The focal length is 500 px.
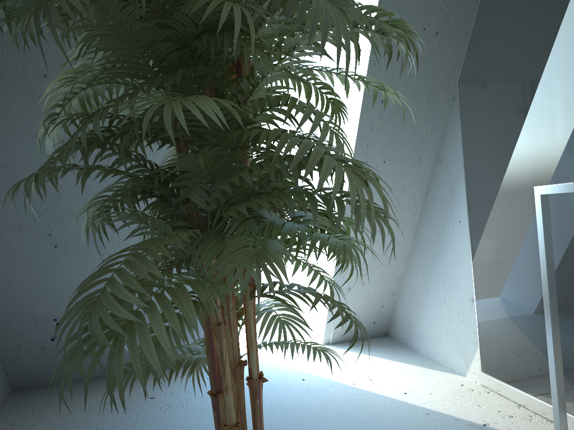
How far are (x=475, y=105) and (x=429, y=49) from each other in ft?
1.00

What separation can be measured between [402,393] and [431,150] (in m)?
1.15

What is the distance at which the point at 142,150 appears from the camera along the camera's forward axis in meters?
1.34

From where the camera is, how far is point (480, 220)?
2147 mm

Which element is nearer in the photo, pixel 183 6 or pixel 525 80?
pixel 183 6

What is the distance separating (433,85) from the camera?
2.22 meters

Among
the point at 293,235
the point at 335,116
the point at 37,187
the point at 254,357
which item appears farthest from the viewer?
the point at 335,116

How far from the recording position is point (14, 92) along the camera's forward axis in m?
1.82

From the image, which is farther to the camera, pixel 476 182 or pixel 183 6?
pixel 476 182

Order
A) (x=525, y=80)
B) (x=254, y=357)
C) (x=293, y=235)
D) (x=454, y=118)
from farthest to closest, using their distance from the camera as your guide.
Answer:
(x=454, y=118)
(x=525, y=80)
(x=254, y=357)
(x=293, y=235)

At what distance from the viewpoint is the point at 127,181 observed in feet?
3.33

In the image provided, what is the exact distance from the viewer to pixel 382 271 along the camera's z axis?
286cm

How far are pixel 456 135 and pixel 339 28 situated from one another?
1.72 meters

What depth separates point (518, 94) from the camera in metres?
1.85

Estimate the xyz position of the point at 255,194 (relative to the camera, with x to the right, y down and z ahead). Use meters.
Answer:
(-0.06, -0.04, 0.98)

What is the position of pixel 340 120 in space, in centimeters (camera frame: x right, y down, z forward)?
(14, -25, 134)

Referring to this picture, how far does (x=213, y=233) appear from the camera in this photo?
3.30 ft

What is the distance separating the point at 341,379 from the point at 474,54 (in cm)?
162

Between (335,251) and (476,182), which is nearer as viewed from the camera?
(335,251)

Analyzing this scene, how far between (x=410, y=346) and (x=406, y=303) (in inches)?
10.1

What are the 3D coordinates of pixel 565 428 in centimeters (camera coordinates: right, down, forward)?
(90, 69, 161)

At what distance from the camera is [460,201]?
7.48ft

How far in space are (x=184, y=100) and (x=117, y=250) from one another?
1.78m
